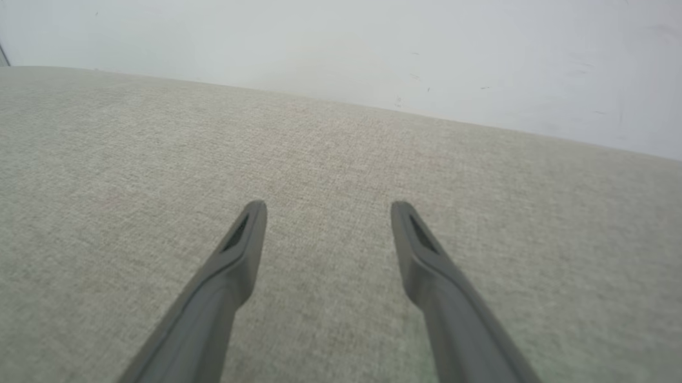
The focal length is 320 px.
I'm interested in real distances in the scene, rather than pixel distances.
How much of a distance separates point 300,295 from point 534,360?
74 mm

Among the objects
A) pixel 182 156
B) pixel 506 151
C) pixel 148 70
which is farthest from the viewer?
pixel 148 70

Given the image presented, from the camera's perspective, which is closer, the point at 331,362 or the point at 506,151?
the point at 331,362

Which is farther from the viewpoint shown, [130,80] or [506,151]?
[130,80]

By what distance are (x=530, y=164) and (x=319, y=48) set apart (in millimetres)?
370

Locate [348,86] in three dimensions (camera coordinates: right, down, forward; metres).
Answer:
(0.011, -0.162, 0.488)

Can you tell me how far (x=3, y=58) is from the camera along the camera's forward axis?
0.719m

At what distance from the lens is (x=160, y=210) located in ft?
0.454

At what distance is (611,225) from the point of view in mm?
148

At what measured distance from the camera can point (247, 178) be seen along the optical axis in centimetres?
16.2

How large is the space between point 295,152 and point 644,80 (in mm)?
431

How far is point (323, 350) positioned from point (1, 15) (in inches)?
42.97

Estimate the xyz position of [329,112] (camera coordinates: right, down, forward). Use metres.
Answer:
(-0.009, -0.061, 0.244)

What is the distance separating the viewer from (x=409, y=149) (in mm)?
199

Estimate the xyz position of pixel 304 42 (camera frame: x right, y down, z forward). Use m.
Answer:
(-0.055, -0.224, 0.471)

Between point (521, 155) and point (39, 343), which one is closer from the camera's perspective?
point (39, 343)

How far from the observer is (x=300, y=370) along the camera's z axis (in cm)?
8.8

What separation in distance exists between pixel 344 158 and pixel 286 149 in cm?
3.6

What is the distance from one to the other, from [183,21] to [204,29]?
0.043 metres

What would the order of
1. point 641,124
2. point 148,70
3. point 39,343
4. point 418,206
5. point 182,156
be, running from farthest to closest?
point 148,70, point 641,124, point 182,156, point 418,206, point 39,343

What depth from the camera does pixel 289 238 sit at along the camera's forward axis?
5.05 inches

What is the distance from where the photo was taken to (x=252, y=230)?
0.093 m

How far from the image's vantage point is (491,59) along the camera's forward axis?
0.406 m
